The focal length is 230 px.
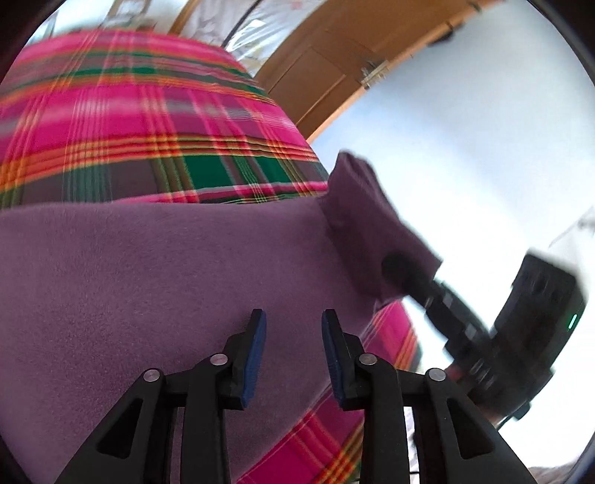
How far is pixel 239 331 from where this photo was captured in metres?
0.119

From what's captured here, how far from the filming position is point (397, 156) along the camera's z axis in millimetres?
1024

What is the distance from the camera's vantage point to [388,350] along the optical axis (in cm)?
21.8

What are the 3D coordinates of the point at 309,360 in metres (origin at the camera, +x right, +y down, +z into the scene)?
(0.009, 0.069, 0.140)

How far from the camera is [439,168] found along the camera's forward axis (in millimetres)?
893

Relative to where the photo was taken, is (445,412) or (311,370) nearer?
(445,412)

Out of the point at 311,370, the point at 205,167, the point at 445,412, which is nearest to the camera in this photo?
the point at 445,412

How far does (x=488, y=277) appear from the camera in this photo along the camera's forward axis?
0.814 m

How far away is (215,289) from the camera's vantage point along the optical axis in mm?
121

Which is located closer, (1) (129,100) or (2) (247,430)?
(2) (247,430)

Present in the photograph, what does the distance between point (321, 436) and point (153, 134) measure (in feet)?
0.905

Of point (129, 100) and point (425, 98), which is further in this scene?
point (425, 98)

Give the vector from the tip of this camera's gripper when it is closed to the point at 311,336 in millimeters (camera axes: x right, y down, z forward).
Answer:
(10, 20, 18)

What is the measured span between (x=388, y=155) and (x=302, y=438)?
123.9 centimetres

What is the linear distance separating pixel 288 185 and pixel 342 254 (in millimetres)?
99

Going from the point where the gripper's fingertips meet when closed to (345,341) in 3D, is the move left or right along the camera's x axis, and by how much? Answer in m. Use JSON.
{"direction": "right", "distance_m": 0.021}

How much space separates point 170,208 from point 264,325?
85 mm

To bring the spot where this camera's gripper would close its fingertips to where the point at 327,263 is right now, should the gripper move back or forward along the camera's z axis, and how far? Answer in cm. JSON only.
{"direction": "forward", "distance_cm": 5.7}

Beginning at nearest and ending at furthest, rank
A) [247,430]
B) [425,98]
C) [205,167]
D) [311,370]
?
[247,430]
[311,370]
[205,167]
[425,98]

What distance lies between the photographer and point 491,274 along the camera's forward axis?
0.801 metres

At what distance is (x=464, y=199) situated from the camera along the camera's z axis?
0.842 meters

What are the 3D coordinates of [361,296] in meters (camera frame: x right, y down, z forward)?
(0.058, 0.036, 0.196)

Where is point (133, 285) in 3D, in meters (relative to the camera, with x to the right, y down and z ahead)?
(-0.080, 0.014, 0.090)

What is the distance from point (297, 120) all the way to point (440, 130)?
0.754 metres

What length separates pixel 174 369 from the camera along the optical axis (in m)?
0.088

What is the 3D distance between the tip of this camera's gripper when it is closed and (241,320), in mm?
32

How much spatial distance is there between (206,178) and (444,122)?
1.195 metres
